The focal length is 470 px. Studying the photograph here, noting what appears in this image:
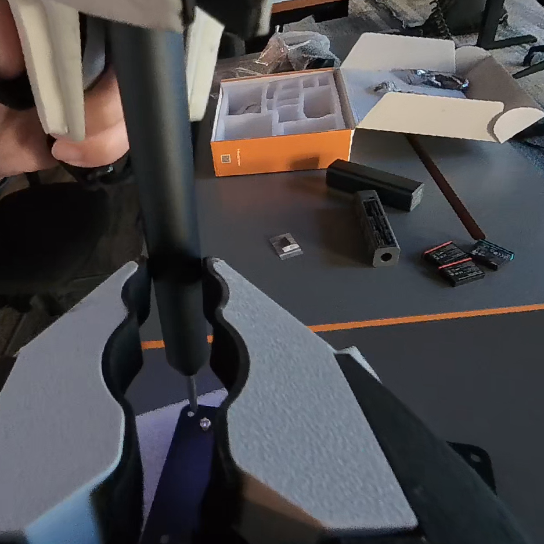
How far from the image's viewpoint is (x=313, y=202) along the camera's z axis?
0.977 meters

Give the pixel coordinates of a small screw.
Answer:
(202, 422)

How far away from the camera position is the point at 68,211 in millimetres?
1456

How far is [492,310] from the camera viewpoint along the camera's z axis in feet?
2.482

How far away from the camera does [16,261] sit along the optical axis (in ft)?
4.164

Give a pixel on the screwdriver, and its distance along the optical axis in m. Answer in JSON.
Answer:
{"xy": [157, 138], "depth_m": 0.111}

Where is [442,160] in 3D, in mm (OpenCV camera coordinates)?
(326, -221, 1061)

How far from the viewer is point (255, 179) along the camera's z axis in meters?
1.055

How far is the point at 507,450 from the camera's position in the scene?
21.6 cm

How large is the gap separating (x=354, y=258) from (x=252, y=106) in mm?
588

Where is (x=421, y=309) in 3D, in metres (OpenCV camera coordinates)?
(0.210, 0.061, 0.759)

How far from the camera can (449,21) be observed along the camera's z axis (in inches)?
134.44

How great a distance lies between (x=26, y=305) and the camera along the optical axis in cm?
142.2

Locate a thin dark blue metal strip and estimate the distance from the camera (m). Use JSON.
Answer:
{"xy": [179, 482], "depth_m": 0.192}

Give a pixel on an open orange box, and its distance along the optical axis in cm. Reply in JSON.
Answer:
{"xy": [281, 123], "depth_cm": 108.8}
